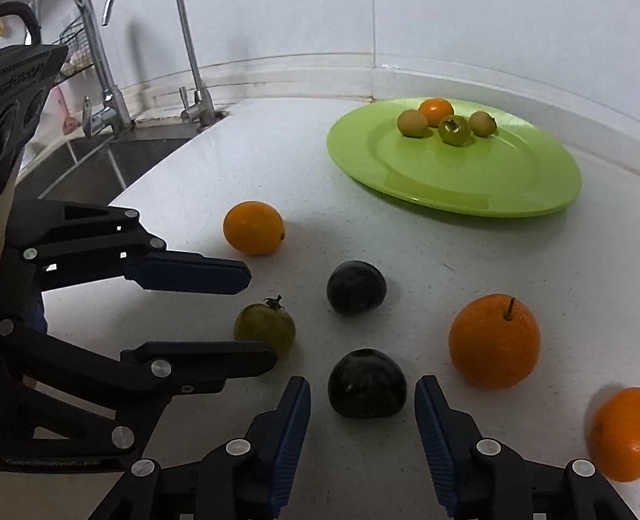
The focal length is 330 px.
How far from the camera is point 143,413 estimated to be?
0.083 m

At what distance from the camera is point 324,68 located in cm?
38.7

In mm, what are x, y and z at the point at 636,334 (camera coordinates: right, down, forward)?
(183, 38, 123)

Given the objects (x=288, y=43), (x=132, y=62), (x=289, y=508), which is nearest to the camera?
(x=289, y=508)

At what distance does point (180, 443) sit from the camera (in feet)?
0.410

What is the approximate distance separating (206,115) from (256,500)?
1.547 feet

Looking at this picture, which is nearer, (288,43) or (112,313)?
(112,313)

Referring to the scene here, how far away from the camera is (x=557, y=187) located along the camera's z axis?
19.8 centimetres

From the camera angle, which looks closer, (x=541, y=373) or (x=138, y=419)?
(x=138, y=419)

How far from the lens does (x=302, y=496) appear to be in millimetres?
105

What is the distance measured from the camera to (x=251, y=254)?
19.4cm

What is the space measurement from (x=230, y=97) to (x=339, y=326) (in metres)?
0.469

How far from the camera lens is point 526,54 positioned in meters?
0.259

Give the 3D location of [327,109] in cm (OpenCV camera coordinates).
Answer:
(0.5, -18.7, 37.8)

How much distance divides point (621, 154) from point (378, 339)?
366 millimetres

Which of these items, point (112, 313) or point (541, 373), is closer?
point (541, 373)

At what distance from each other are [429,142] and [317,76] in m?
0.212

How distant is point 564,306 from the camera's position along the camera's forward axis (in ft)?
0.480

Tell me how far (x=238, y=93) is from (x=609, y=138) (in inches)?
20.41

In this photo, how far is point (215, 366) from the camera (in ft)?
0.363

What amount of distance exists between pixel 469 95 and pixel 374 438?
36.2cm

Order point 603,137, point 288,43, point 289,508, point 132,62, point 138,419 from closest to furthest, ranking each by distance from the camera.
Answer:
point 138,419, point 289,508, point 603,137, point 288,43, point 132,62

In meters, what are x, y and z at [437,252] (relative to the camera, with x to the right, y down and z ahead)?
(0.069, -0.005, 0.186)
